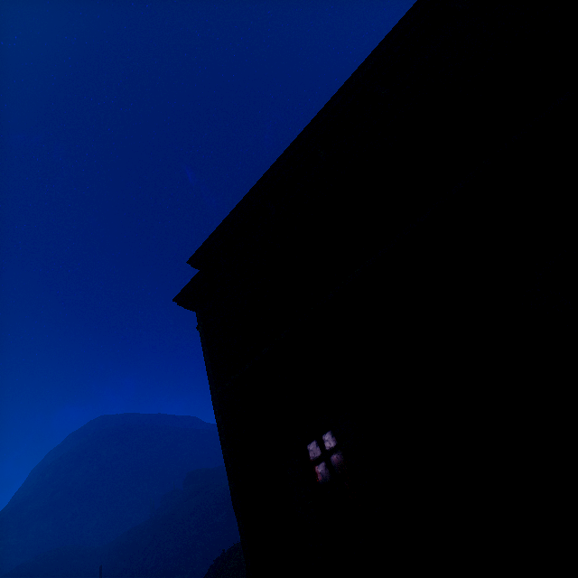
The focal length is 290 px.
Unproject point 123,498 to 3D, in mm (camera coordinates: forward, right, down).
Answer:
(76688, -43975, 55718)

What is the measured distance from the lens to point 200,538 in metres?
47.3

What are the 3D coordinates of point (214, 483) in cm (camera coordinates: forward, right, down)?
(6019, -1552, 4053)

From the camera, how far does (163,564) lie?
45625 millimetres

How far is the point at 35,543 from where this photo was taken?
66812 mm

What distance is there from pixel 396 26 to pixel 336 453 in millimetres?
10193

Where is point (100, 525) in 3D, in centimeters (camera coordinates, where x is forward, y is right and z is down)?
(7031, -4581, 5746)

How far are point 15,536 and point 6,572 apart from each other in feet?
31.3

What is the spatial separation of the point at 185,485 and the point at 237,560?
2112 inches

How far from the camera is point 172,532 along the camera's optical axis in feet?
164

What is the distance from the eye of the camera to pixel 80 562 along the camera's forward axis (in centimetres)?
5544

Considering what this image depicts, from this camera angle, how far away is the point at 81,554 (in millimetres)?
57094

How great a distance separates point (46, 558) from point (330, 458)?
82578 millimetres

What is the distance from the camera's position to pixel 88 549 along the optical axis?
2315 inches

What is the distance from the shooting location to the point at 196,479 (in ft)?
205

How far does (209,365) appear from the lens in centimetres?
662
